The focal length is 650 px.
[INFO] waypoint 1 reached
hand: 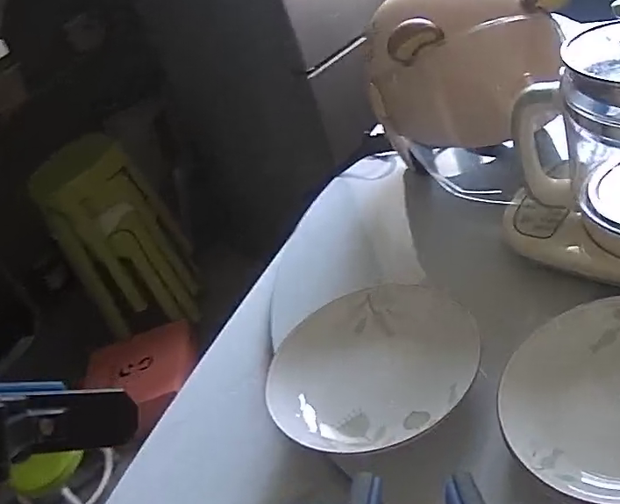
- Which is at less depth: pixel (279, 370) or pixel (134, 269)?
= pixel (279, 370)
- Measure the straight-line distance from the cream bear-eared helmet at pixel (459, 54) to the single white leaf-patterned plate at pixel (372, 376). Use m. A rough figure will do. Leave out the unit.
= 0.3
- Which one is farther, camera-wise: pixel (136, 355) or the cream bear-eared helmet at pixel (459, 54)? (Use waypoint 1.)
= pixel (136, 355)
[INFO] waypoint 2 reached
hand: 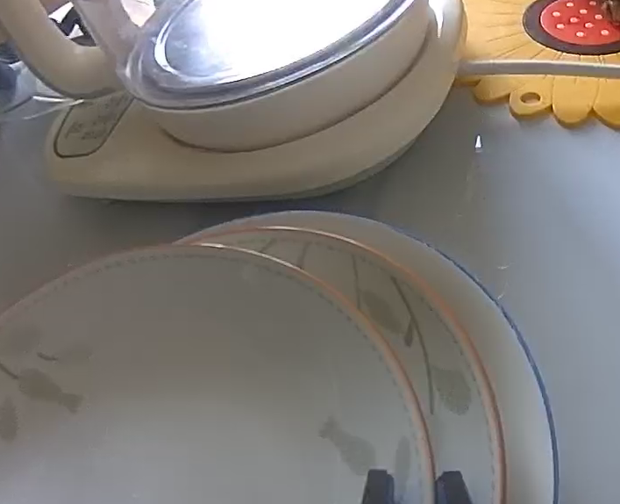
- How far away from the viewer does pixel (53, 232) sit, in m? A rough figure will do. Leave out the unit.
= 0.4
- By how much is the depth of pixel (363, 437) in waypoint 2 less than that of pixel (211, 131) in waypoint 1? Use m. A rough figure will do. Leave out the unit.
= 1.7
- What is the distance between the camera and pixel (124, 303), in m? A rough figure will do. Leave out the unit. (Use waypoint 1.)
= 1.8
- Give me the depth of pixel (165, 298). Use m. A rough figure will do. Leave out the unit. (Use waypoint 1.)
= 1.8
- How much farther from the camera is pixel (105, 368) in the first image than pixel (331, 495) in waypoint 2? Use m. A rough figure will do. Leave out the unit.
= 1.6
